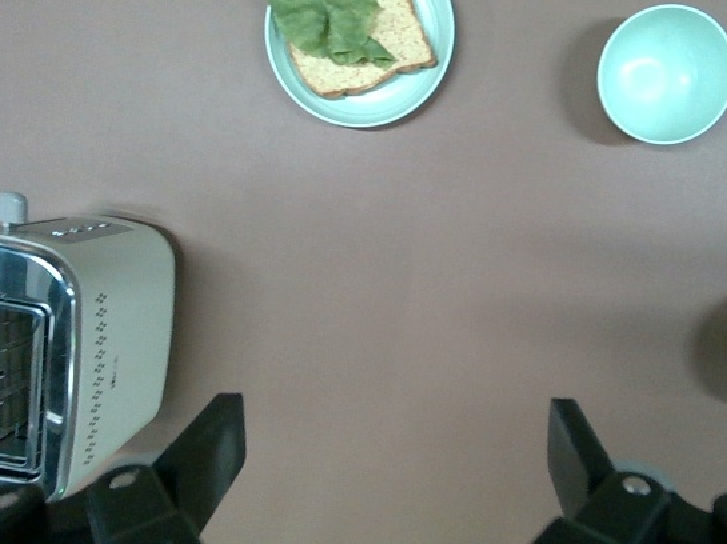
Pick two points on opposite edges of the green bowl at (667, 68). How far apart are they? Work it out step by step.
Actual size ≈ 13.2 cm
Edge pixels: (645, 140), (689, 7)
Size in the image = sqrt((689 - 645)^2 + (140 - 7)^2) = 140 px
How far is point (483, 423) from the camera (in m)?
0.61
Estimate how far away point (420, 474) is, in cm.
62.3
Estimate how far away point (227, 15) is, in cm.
56.6
